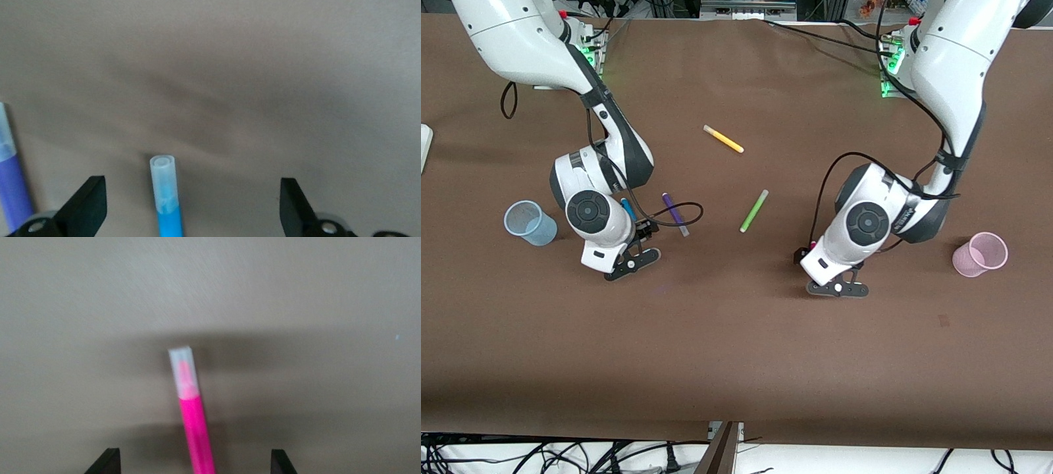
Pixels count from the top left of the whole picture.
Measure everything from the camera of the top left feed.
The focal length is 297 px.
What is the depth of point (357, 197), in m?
0.199
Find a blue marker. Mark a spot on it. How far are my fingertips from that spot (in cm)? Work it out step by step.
Where the fingertips would meet: at (196, 185), depth ~ 16.4 cm
Blue marker: at (168, 202), depth ~ 19.2 cm
Forward = object depth - fingertip depth = 19.2 - 16.4 = 2.8 cm
Right of the fingertips ~ -2.0 cm
Down from the fingertips ~ 2.2 cm
Total distance = sqrt(forward**2 + right**2 + down**2) = sqrt(2.8**2 + (-2.0)**2 + 2.2**2) = 4.1 cm
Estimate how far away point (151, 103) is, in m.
0.182
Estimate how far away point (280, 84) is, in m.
0.177
